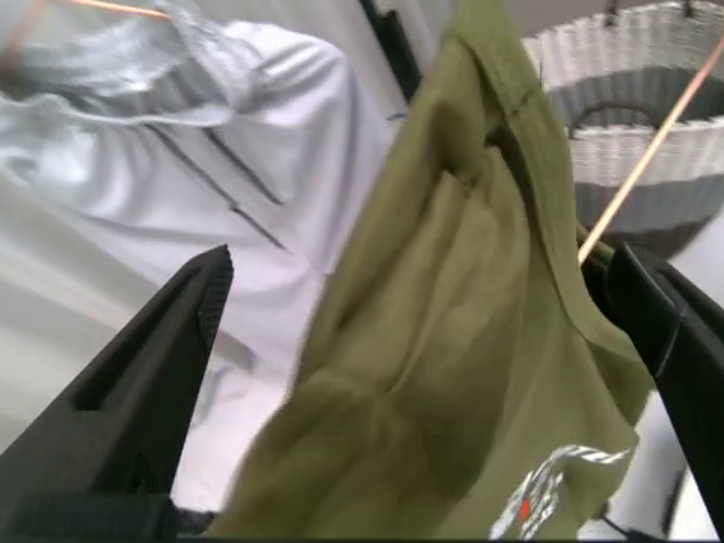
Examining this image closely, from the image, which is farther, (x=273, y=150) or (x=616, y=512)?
(x=616, y=512)

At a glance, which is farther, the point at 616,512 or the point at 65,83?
the point at 616,512

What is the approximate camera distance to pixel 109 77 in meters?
0.449

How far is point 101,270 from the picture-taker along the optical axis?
3.668 ft

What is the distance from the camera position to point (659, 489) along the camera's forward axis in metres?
0.899

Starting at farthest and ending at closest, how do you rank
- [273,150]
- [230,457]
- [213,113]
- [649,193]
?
[230,457] > [649,193] > [273,150] > [213,113]

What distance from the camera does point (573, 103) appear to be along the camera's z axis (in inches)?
43.71

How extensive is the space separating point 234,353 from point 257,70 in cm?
114.9

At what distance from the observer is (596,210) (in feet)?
3.020

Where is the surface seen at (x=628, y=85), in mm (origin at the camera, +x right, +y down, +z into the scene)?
(598, -419, 1066)

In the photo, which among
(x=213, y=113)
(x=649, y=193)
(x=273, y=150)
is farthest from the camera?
(x=649, y=193)

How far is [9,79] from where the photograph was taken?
453 millimetres

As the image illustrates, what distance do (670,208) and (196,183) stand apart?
87.1cm

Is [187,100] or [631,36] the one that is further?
[631,36]

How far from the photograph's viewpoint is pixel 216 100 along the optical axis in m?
0.419

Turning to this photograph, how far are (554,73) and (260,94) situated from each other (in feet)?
2.845

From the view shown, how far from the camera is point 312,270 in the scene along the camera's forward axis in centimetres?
67.8

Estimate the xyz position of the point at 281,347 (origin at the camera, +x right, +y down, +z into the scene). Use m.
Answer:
(-0.140, 0.134, 0.864)

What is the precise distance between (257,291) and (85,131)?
0.295 meters

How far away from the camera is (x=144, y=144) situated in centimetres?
48.9

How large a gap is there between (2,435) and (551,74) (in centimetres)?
144.0

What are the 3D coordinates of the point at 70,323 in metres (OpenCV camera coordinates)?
(-0.655, 0.117, 1.115)

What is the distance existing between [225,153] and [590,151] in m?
0.625
